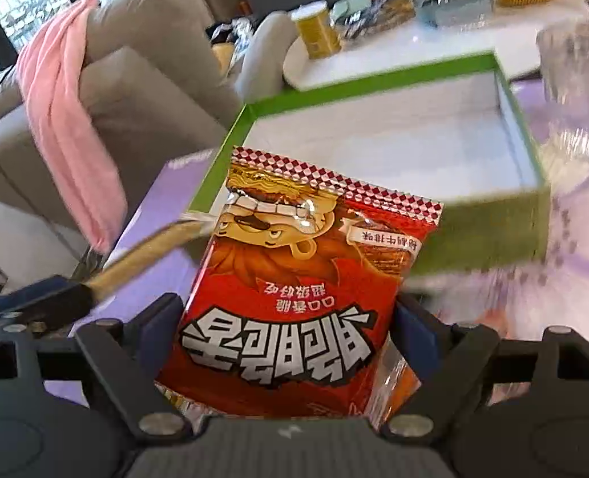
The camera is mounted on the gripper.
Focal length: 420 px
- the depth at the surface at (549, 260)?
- 26.2 centimeters
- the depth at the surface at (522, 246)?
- 25.8 centimeters
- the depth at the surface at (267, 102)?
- 45.8 centimeters
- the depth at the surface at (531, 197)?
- 22.7 centimeters
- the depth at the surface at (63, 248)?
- 133.7 centimeters
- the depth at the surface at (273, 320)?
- 11.5 centimeters
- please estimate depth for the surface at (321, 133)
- 46.9 centimeters
